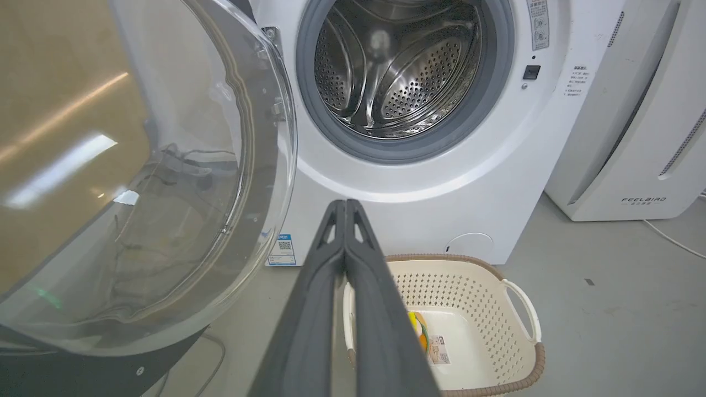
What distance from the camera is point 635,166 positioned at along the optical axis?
67.0 cm

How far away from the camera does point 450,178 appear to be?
20.97 inches

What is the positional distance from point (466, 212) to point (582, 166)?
1.627 feet

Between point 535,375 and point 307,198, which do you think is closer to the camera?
point 535,375

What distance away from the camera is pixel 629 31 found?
22.81 inches

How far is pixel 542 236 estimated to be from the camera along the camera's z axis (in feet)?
2.558

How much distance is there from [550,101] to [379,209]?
0.350 m

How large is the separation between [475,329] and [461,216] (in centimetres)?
23.3

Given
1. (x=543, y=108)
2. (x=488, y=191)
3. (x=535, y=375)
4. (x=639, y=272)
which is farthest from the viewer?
(x=639, y=272)

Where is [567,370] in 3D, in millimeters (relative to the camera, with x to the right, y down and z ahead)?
(422, 345, 488)

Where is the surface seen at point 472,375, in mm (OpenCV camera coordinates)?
(229, 340, 484)

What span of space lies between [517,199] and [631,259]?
0.489 m

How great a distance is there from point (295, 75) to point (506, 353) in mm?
583

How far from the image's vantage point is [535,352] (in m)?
0.379

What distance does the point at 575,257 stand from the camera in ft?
2.330

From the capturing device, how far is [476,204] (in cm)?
55.0

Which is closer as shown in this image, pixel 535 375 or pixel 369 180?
pixel 535 375

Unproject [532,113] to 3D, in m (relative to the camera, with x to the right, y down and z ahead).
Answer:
(0.316, -0.133, 0.453)

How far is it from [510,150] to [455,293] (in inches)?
12.42

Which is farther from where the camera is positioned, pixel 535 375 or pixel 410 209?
pixel 410 209

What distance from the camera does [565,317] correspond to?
578 mm

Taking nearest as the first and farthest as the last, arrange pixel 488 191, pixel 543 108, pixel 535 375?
pixel 535 375
pixel 543 108
pixel 488 191

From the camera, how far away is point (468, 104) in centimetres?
47.2
